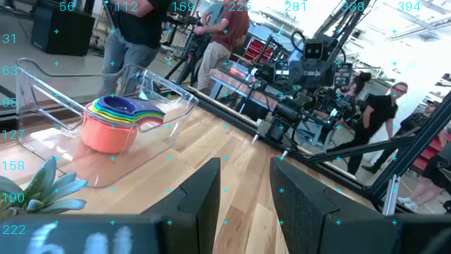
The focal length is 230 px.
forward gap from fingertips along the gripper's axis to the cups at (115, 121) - 22.2cm
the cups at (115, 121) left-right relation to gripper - left
